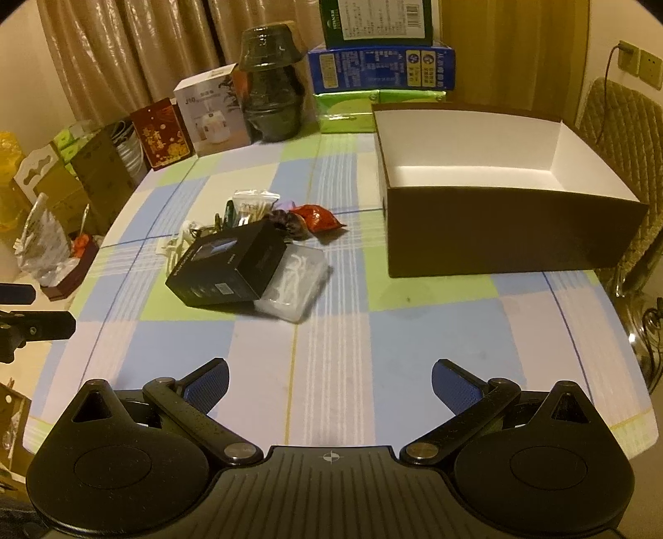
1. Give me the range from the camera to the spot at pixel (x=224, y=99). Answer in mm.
~509 millimetres
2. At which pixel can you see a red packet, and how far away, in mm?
(x=317, y=218), 370 millimetres
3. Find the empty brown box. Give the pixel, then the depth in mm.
(x=497, y=232), 267 millimetres
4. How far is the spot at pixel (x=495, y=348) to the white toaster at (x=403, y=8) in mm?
no white toaster in view
